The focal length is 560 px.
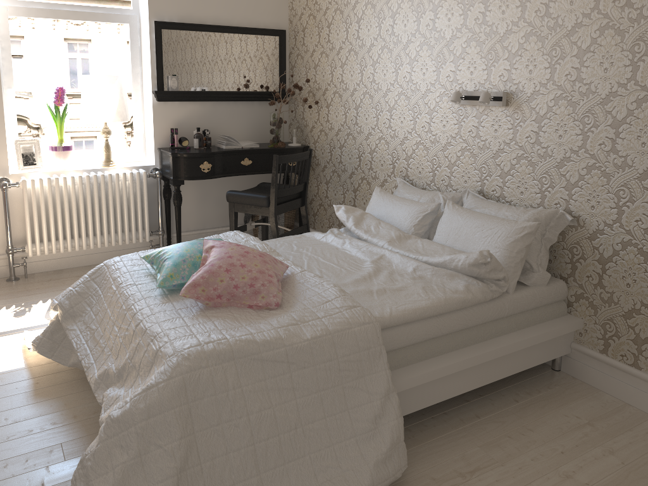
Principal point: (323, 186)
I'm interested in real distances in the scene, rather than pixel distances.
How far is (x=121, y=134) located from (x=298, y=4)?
1700mm

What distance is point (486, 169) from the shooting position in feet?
9.47

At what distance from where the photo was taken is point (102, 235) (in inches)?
155

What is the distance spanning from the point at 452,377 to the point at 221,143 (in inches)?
104

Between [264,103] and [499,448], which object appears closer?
[499,448]

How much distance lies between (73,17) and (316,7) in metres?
1.73

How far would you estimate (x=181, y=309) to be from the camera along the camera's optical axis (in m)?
1.98

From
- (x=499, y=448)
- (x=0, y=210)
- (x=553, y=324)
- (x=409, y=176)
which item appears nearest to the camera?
(x=499, y=448)

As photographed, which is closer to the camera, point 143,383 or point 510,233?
point 143,383

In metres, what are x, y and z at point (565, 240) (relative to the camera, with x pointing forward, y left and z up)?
(2.52, -1.09, -0.24)

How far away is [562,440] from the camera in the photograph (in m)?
2.07

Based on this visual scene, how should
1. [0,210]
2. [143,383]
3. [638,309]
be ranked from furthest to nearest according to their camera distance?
[0,210] > [638,309] > [143,383]

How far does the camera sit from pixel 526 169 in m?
2.67

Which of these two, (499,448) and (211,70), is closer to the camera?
(499,448)

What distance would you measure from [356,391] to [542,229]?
1211mm

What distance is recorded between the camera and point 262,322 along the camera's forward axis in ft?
6.07

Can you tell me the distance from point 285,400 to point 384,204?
159 centimetres

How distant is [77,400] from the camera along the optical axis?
90.3 inches

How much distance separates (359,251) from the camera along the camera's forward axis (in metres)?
2.69

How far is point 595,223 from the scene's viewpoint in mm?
2387

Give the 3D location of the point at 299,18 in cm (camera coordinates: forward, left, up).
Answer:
(440, 20, 133)

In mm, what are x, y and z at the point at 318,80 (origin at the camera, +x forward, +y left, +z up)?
(4229, 41, 804)

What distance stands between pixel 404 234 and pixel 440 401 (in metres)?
0.87
